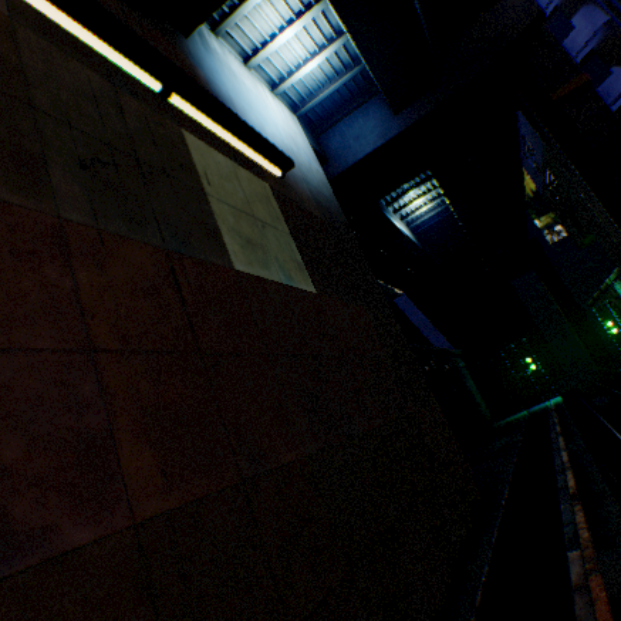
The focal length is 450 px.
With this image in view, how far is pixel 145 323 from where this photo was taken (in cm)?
492

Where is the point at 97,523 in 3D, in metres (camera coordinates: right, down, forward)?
(-1.59, 1.57, 3.48)

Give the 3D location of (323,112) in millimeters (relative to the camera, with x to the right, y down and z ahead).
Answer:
(523, -8428, 18882)

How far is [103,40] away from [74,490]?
3.52m

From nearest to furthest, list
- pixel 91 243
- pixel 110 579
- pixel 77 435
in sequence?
pixel 110 579
pixel 77 435
pixel 91 243

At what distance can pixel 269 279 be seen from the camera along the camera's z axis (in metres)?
8.16

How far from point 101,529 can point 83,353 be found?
57.2 inches

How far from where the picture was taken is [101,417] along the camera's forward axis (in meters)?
3.92

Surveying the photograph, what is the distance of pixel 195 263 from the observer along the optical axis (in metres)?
6.32

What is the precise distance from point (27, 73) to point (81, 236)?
227 cm

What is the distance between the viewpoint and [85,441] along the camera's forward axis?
3.70 m

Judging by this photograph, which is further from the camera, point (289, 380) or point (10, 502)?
point (289, 380)

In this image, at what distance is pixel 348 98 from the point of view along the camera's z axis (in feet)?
61.3

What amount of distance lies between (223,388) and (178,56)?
26.4 ft

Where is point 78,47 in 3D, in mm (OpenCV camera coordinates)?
(-3380, -3840, 6435)

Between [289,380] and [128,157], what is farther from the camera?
[289,380]

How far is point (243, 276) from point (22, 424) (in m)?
4.38

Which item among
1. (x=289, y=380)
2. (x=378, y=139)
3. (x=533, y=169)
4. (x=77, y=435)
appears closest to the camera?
(x=77, y=435)

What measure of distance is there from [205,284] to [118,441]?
9.05 feet

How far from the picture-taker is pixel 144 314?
4.96 meters

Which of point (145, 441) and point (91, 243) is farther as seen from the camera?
point (91, 243)

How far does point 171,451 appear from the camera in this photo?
4.40m

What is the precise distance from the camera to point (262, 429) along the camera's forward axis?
19.0ft
